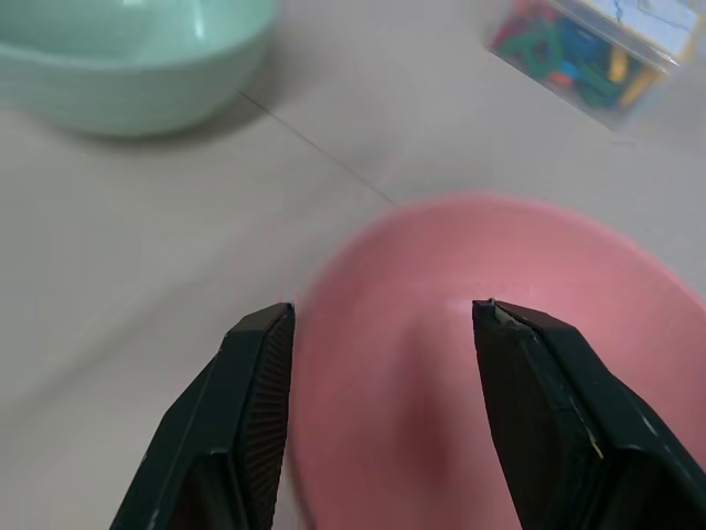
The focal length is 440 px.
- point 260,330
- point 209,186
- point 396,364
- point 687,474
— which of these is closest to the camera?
point 687,474

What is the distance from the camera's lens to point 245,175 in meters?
0.208

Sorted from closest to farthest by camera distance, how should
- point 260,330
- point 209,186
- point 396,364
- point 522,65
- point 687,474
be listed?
point 687,474 < point 260,330 < point 396,364 < point 209,186 < point 522,65

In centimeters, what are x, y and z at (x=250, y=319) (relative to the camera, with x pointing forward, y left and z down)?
(8.5, 1.9, 1.1)

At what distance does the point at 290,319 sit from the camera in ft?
0.310

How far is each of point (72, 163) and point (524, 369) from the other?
19.9cm

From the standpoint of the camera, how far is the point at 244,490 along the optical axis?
0.060 m

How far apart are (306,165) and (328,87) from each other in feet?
0.205

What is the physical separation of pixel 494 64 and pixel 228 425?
13.38 inches

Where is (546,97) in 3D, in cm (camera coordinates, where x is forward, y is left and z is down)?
(31.9, -14.7, -12.3)

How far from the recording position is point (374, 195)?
0.220 meters

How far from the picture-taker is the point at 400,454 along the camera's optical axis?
0.396ft

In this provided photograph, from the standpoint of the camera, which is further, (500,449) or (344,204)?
(344,204)

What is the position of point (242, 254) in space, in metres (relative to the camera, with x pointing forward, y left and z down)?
(0.185, 0.045, -0.004)

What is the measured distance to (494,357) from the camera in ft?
0.284

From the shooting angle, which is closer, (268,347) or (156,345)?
(268,347)

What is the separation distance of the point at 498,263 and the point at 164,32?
217 millimetres

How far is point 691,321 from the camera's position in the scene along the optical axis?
15.2 centimetres

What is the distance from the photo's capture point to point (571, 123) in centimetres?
31.1

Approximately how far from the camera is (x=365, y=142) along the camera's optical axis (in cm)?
23.8

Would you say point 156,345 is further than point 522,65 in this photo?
No

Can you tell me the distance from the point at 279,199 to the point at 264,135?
41 millimetres

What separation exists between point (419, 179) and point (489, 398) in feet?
0.528
